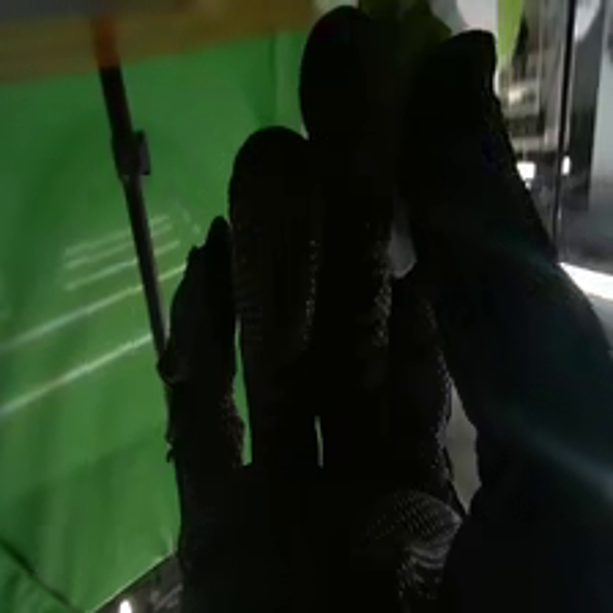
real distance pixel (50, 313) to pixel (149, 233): 36.9 in.
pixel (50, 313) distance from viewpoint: 40.4 in.
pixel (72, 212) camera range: 40.3 in.
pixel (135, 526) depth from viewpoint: 48.4 in.
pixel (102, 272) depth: 42.6 in.
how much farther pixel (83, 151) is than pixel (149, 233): 25.2 in.
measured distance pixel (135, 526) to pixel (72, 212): 28.1 in.
